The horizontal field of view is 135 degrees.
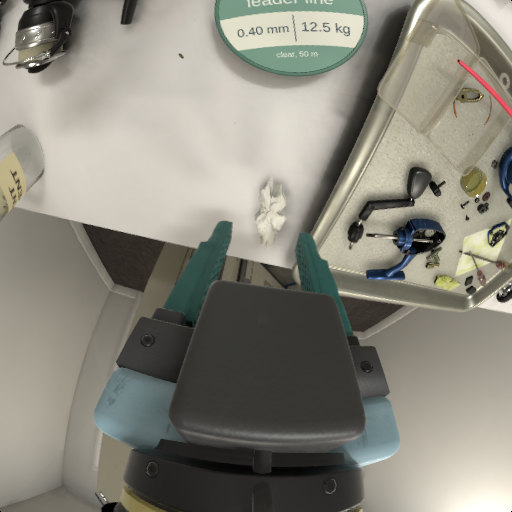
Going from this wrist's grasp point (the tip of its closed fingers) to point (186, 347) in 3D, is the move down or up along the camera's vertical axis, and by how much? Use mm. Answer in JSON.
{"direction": "down", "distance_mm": 41}

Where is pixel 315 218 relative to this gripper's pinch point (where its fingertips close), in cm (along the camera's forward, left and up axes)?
(4.1, -5.2, 2.2)

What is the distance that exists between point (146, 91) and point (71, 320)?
6.867 feet

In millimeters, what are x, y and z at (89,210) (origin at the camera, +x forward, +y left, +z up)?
(227, 222, 61)

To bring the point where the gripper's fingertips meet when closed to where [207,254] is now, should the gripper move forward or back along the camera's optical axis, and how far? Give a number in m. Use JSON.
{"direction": "back", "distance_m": 0.050}

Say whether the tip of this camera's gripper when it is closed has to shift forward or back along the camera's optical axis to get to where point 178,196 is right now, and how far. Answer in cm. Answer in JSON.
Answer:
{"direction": "forward", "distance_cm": 3.6}

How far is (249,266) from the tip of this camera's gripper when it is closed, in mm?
924

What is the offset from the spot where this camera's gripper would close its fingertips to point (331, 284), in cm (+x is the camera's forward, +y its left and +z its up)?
(-5.9, -3.3, -3.0)

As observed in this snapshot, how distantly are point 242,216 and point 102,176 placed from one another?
0.164 meters

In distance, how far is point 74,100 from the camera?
0.114m

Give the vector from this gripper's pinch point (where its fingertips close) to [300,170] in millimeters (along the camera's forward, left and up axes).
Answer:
(2, -31, 56)

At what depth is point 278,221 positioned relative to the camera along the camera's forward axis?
0.201 meters

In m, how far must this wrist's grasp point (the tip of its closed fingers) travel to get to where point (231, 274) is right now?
0.787

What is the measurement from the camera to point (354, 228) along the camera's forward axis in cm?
19.2

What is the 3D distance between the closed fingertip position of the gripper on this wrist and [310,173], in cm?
6.7

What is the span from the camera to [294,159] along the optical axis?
0.534 ft

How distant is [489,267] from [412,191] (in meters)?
0.282

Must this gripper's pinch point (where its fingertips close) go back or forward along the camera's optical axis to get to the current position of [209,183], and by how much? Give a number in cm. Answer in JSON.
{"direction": "forward", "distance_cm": 2.2}

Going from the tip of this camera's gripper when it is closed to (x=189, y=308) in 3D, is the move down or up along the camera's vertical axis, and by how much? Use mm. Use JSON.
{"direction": "down", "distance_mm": 36}

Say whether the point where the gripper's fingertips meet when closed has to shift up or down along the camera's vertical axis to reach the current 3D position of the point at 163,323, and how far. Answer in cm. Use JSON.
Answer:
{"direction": "down", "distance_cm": 3.6}
